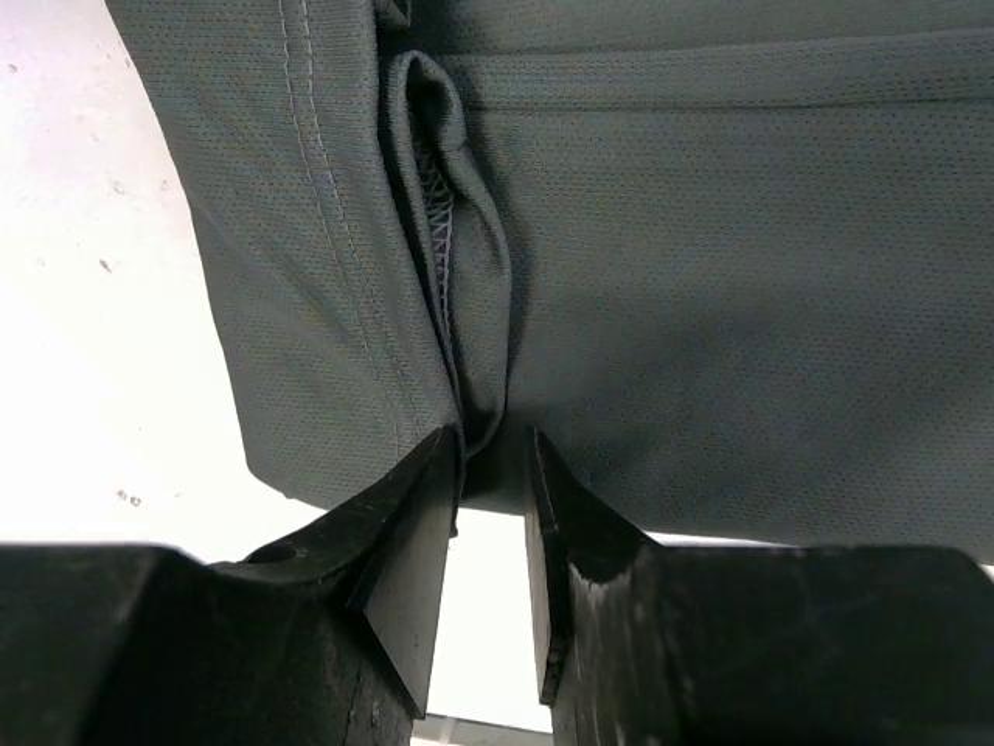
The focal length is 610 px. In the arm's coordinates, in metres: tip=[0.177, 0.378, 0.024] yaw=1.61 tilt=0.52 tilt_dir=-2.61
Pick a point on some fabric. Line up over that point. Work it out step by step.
Fabric: pixel (677, 233)
Spot straight below the gripper: (490, 441)
Offset right in the picture ≈ 0.039 m
Offset up in the picture ≈ 0.052 m
Picture right, in the arm's axes = (cos(yaw), sin(yaw)) = (cos(1.61), sin(1.61)) = (-0.039, 0.999)
Picture up, in the arm's axes = (-sin(yaw), cos(yaw)) = (-0.999, -0.039)
Move = offset right × picture right + offset up × picture up = 0.039 × (-0.039, 0.999) + 0.052 × (-0.999, -0.039) = (-0.053, 0.037) m
New position = tip + move = (0.177, 0.378) + (-0.053, 0.037) = (0.124, 0.415) m
Distance to move = √((-0.053)² + 0.037²) = 0.065 m
Already lined up (within 0.02 m)? 0.065 ≥ 0.02, so no
